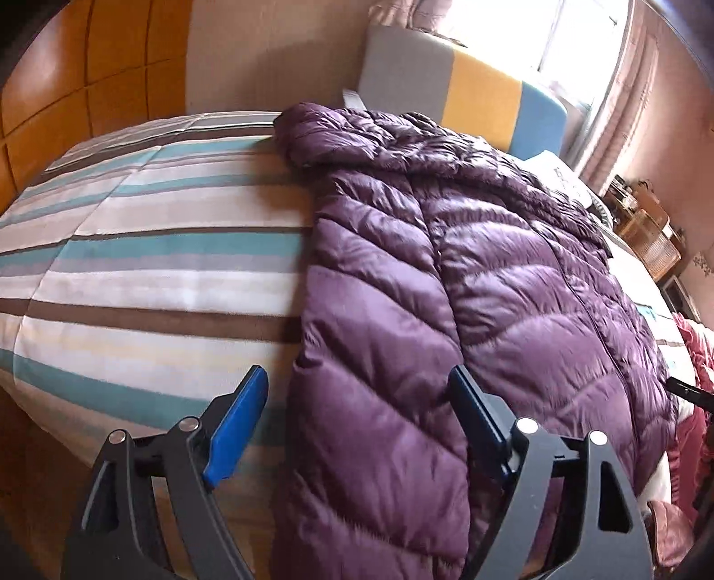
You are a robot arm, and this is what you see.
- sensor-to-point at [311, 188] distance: 25.0 cm
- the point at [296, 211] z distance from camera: 22.3 cm
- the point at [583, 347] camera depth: 13.5 cm
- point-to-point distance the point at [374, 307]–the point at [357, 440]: 6.1 cm
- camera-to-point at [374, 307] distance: 12.9 cm
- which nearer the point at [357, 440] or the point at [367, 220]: the point at [357, 440]
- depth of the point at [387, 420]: 9.8 cm
